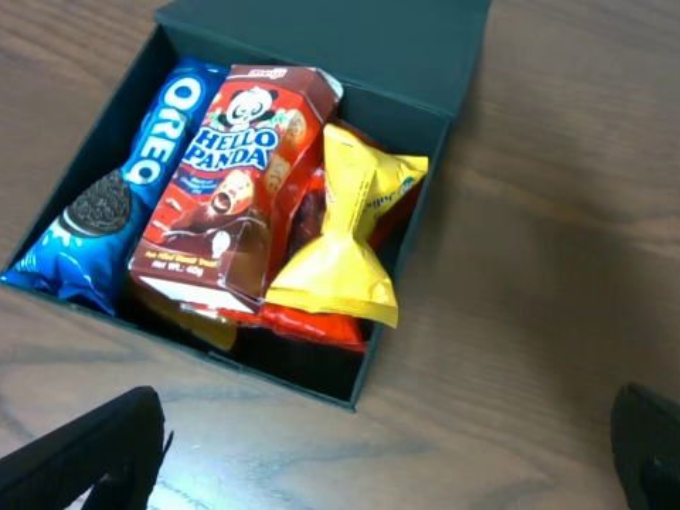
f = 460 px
The z-distance from the camera to the small yellow-printed packet at (332, 281) is 22.1 cm.
The along-axis distance from the fingertips to the blue packet at (70, 267) works out to 12.9 cm.
To grasp the small yellow-printed packet at (332, 281), the jaws have to slide left.
In this image, the blue packet at (70, 267) sits on the gripper's left.
